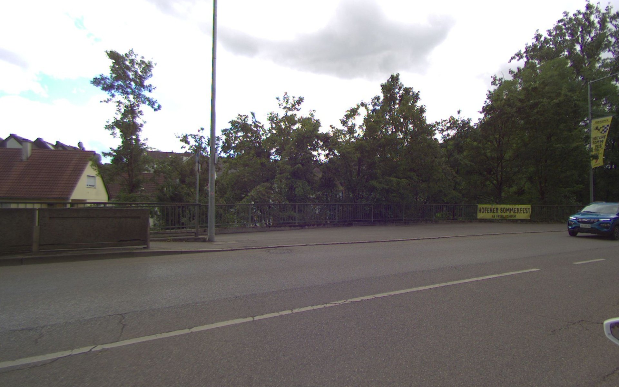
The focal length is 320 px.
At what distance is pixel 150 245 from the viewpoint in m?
7.89

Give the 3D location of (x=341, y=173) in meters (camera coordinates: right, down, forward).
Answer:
(1.83, -1.35, 19.51)

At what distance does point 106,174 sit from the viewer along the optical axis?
626 inches

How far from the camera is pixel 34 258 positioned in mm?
6262

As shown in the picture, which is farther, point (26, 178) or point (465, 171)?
point (26, 178)

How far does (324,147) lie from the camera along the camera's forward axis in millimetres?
22086

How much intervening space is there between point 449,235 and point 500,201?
16033 mm

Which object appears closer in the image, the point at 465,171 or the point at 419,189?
the point at 419,189

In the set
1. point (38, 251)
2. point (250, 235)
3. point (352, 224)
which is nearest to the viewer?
point (38, 251)

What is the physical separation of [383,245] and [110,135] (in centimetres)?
1292

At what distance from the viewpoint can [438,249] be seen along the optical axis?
9.01 metres

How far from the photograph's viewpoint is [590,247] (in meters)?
9.72

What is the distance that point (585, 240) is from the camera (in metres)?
11.6

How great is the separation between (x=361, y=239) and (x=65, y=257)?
7.71 meters

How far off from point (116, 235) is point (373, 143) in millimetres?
15750

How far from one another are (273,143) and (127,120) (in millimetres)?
8328

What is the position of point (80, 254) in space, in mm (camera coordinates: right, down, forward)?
(-4875, 1182, 6691)

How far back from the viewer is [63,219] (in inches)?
270

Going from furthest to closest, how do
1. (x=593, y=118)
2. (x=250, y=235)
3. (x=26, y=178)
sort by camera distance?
1. (x=26, y=178)
2. (x=593, y=118)
3. (x=250, y=235)

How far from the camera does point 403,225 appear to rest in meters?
16.6

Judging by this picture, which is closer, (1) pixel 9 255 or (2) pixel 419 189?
(1) pixel 9 255

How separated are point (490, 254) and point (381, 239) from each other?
10.9 feet

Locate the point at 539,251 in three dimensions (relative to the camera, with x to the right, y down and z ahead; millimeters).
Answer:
(6384, 1511, 8912)
